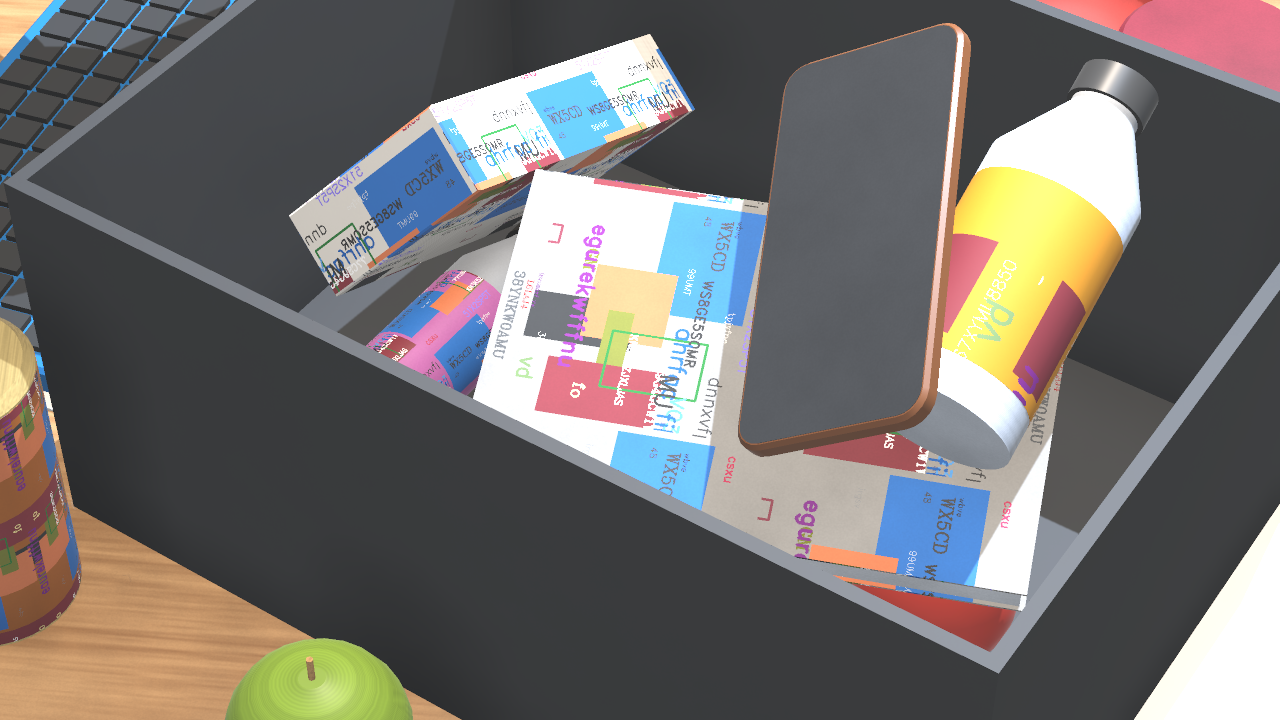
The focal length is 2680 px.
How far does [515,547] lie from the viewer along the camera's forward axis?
2.968 feet

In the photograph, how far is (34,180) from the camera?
37.75 inches

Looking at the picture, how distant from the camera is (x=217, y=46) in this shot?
1.02 metres

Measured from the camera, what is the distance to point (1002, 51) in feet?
3.44

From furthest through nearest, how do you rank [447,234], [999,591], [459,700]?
[447,234], [459,700], [999,591]

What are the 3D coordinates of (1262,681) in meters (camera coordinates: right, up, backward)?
(0.234, -0.121, -1.009)

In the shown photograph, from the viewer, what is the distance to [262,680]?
0.94 metres

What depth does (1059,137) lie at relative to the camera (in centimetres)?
93.5

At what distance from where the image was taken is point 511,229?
118.7 cm

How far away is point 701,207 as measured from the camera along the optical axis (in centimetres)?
101.1

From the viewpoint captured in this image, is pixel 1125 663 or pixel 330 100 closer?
pixel 1125 663

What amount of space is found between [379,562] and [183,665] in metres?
0.10

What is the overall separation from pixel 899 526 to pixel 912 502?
0.034 ft

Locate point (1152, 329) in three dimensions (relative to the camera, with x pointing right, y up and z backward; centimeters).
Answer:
(20.8, 1.2, -109.2)

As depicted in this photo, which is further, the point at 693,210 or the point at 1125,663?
the point at 693,210

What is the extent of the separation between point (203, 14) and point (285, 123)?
0.22 m

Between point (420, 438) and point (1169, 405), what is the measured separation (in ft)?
1.18
